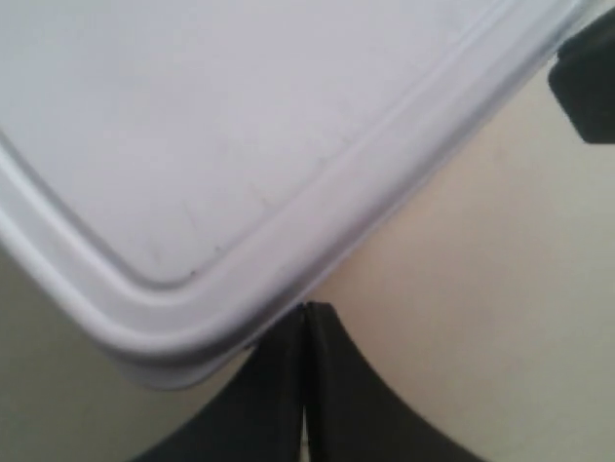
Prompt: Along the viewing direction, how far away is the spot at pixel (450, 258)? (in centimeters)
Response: 15.5cm

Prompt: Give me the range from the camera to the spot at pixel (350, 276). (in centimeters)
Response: 15.6cm

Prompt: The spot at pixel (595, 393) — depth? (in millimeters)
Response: 143mm

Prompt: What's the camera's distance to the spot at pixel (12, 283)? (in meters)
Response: 0.164m

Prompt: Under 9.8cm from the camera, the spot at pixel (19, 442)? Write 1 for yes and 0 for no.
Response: 0

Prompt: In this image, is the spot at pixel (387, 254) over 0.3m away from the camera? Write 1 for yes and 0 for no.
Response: 0

